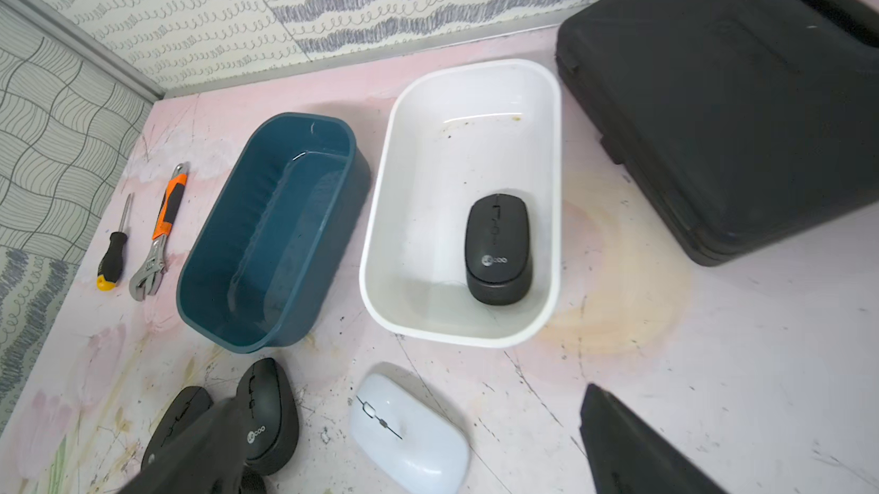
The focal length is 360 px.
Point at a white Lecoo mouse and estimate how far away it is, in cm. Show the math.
Position in the image: (402, 435)
Edges: (354, 402), (461, 481)
Apparent span = √((461 − 354)² + (481 − 402)²) = 133 px
Physical span ≈ 10.6 cm
Depth = focal length × physical span ÷ apparent span = 360 × 10.6 ÷ 133 = 28.7 cm
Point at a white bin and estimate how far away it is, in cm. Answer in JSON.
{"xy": [473, 129], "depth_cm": 39.7}
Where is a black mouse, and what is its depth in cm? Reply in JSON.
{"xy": [265, 398], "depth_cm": 34.2}
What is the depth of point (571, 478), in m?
0.26
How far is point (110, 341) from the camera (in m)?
0.49
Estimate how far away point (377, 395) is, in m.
0.31
